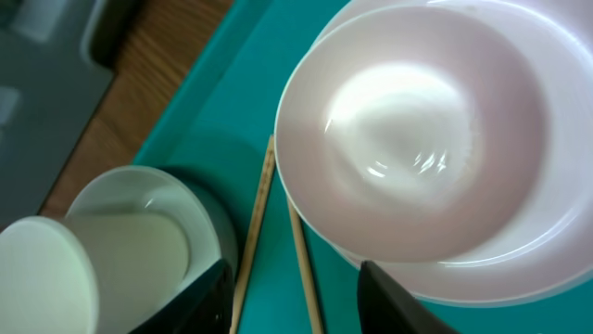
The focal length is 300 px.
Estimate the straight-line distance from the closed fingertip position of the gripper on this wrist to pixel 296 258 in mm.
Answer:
113

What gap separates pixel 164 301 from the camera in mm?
185

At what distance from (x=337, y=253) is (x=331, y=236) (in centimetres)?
2.8

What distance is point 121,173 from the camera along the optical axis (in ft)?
0.638

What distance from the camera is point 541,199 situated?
0.164 meters

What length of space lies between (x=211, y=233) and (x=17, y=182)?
168 millimetres

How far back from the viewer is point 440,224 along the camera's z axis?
177mm

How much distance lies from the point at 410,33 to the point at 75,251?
214 mm

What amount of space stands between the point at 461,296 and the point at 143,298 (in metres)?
0.175

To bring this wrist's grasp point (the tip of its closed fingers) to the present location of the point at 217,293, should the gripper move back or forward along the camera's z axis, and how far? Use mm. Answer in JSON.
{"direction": "back", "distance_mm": 17}

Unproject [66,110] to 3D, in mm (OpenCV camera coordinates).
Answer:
(-179, -43, 234)

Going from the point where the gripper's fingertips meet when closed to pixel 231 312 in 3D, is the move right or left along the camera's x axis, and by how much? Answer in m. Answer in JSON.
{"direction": "left", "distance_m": 0.020}

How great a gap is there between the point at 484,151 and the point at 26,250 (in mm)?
254

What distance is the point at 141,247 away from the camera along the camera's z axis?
0.174 m

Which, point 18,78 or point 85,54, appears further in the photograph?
point 85,54

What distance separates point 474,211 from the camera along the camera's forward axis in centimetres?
17.3

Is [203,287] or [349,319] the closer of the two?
[203,287]

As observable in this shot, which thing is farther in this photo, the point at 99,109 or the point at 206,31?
the point at 99,109

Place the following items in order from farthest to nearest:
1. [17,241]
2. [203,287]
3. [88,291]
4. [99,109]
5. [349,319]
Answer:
[99,109]
[349,319]
[17,241]
[88,291]
[203,287]

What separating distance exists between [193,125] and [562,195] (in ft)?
0.774

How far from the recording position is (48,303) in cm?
14.7

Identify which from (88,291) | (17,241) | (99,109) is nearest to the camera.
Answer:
(88,291)

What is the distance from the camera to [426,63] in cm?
18.1

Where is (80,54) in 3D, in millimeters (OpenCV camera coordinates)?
(-157, -82, 218)

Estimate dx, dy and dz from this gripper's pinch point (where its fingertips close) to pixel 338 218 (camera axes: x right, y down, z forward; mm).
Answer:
(28, -3, 90)

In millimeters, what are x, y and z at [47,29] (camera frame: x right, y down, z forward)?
(-161, -89, 194)

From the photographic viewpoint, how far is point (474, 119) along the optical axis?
0.573 feet
